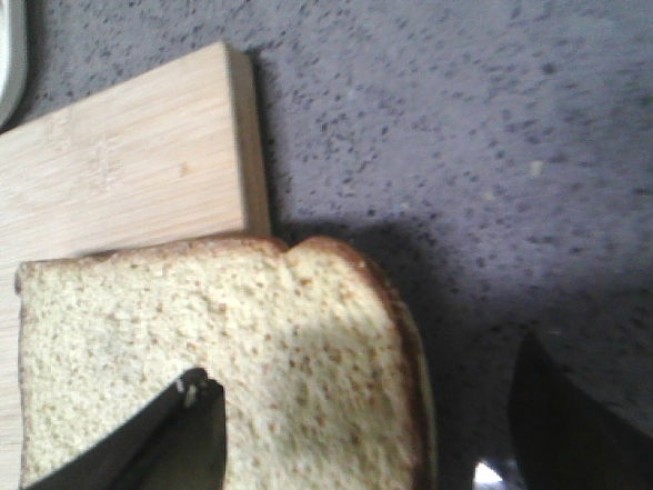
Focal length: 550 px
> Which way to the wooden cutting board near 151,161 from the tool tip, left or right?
Left
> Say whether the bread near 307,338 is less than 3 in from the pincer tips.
Yes
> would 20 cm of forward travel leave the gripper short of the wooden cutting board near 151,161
No
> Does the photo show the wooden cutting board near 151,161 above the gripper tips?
Yes
